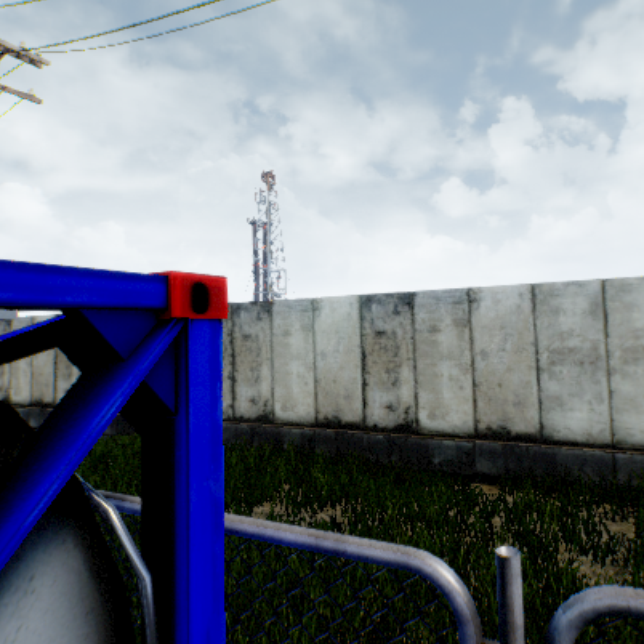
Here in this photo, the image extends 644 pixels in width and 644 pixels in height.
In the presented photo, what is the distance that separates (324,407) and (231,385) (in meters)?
2.77

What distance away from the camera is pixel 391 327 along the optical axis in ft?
35.6

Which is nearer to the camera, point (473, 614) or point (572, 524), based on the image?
point (473, 614)

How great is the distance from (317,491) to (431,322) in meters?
3.93

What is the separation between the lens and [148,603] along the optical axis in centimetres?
154

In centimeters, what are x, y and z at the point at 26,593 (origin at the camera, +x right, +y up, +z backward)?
(-69, -63, -130)

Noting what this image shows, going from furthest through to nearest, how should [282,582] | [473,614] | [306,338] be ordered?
[306,338]
[282,582]
[473,614]

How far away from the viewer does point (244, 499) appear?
373 inches

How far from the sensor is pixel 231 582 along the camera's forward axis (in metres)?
5.69

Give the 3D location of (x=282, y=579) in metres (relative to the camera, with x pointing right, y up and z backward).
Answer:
(-0.40, -2.83, -5.90)

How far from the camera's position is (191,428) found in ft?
4.94

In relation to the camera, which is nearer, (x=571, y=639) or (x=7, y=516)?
(x=7, y=516)

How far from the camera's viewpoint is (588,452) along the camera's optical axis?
8.79m

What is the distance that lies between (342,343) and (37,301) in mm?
10439

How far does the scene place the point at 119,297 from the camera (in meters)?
1.32

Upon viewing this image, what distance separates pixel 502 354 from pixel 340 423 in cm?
393

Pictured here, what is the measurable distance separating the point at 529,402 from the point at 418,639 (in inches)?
232

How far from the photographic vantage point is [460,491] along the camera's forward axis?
9.14 m

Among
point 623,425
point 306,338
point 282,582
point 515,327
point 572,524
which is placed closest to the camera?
point 282,582

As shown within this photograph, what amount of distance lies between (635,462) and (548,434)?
1.42 meters

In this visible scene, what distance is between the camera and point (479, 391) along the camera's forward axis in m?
9.86

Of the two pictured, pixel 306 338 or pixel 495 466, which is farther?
pixel 306 338

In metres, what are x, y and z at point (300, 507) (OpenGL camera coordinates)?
(-0.30, -2.86, -8.18)
